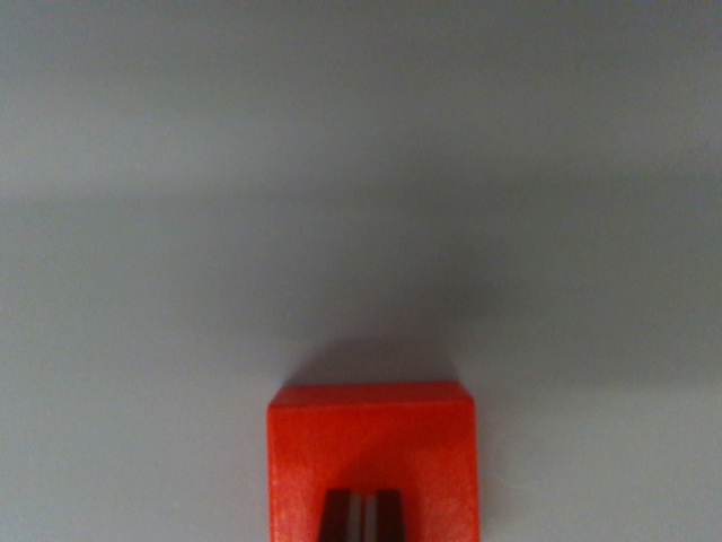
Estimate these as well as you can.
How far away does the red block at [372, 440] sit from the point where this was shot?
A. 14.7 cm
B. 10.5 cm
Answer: A.
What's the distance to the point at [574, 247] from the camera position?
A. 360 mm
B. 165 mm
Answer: B.
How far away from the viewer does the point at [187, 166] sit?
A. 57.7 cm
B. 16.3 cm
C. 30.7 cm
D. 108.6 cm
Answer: B.
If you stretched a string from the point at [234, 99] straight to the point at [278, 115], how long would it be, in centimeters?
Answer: 1.1 cm
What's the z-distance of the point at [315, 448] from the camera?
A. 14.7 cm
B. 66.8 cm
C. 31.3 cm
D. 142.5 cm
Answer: A.
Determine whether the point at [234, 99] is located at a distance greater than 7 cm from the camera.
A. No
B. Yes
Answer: B.
